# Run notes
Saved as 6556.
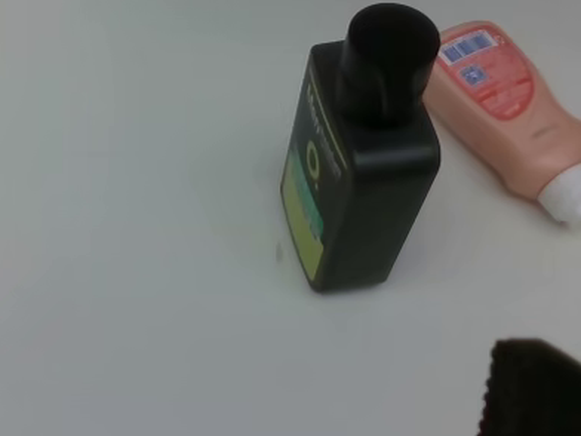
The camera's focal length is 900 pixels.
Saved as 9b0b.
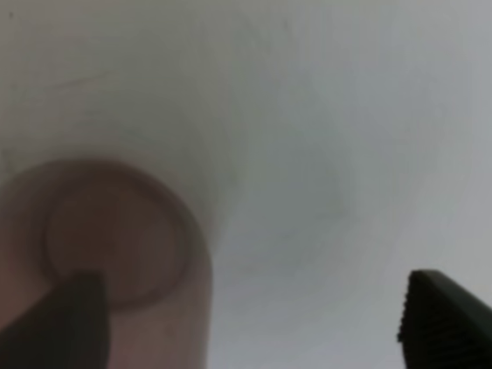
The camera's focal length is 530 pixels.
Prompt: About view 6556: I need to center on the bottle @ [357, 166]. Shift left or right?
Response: right

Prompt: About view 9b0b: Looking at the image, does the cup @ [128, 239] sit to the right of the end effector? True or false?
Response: False.

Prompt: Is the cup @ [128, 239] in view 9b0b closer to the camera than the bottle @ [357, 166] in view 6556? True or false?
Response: True.

